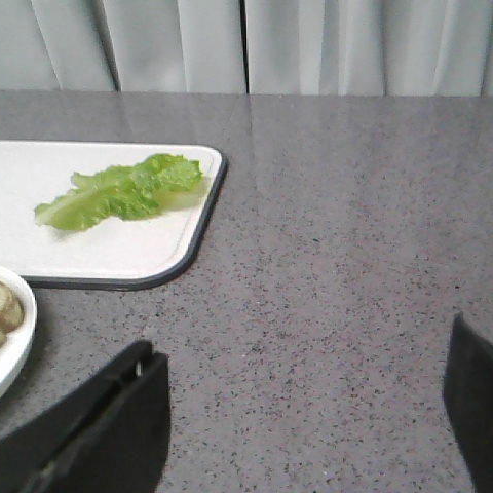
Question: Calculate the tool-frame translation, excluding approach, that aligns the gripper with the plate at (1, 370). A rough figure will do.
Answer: left by 19 cm; down by 13 cm

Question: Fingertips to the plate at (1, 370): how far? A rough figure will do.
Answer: 29 cm

